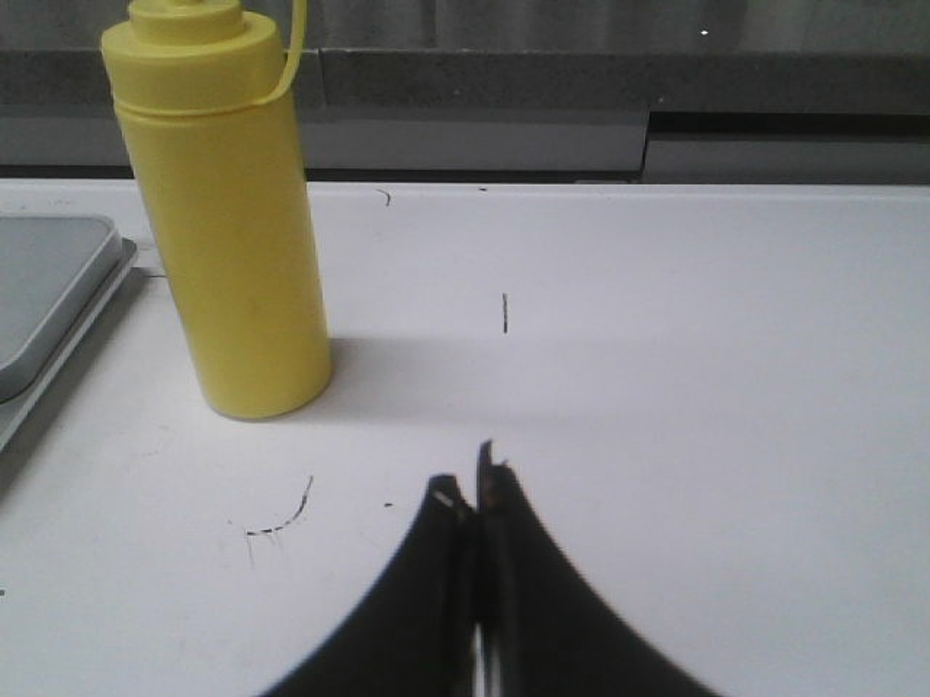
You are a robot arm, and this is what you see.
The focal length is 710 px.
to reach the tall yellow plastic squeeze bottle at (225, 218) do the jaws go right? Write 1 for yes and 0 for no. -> 0
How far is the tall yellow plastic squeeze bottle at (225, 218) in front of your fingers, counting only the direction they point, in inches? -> 6.4 inches.
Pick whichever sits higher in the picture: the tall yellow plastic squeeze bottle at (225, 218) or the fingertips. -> The tall yellow plastic squeeze bottle at (225, 218).
